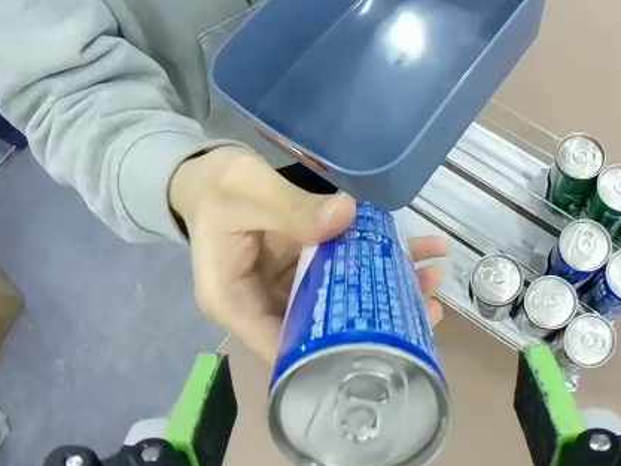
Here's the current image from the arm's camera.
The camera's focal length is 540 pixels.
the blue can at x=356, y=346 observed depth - 123 mm
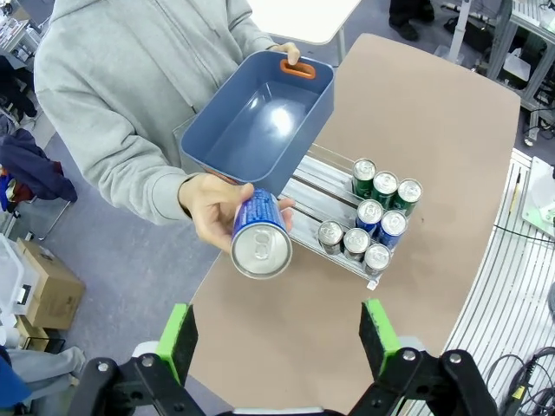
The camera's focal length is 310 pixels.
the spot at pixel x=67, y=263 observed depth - 1948 mm
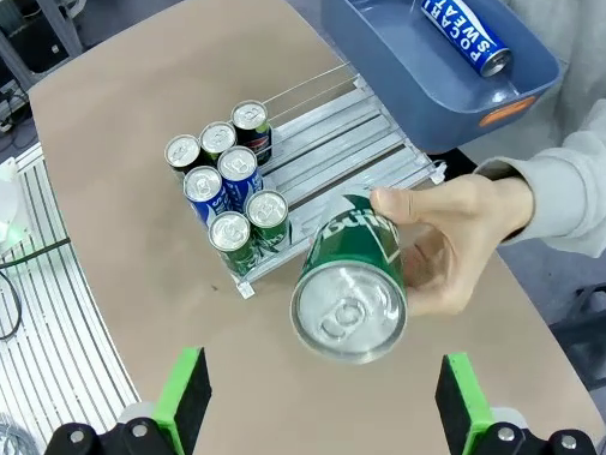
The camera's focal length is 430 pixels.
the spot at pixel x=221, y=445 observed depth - 562 mm
